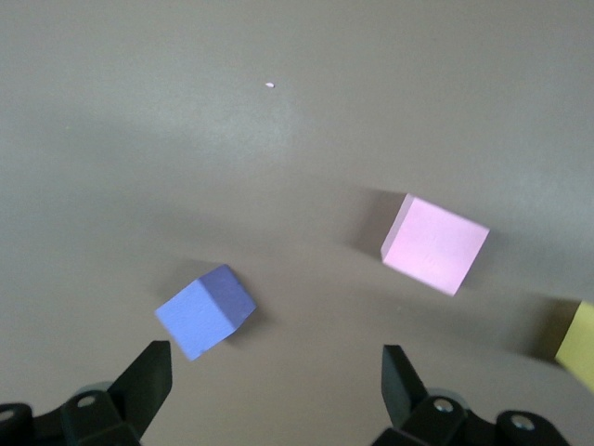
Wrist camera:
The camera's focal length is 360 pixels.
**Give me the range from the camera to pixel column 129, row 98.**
Somewhere near 377 millimeters.

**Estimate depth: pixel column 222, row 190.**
Its depth is about 374 millimeters.

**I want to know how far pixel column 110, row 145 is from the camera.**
The camera is 389 millimeters from pixel column 110, row 145.

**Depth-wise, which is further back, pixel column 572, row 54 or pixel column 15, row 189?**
Pixel column 15, row 189 is farther.

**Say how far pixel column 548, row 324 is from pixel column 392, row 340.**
I'd say 145 millimeters.

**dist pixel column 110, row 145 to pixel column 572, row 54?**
Estimated: 448 millimeters.

